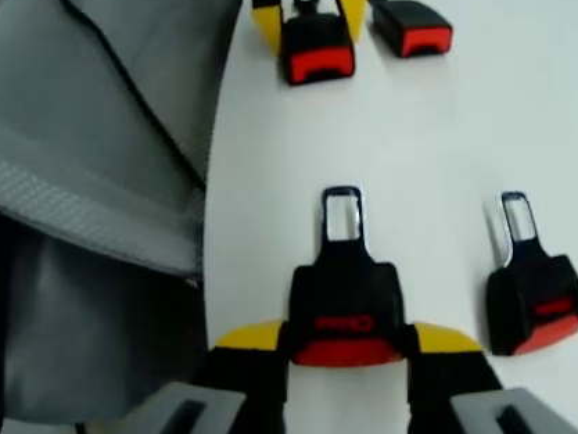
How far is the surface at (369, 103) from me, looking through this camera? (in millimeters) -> 183mm
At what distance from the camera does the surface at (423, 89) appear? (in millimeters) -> 180mm
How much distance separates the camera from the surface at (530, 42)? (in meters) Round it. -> 0.19m
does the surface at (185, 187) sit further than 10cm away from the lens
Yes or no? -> yes
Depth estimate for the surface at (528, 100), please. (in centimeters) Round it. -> 16cm
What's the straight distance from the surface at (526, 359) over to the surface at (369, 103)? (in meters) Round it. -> 0.19m
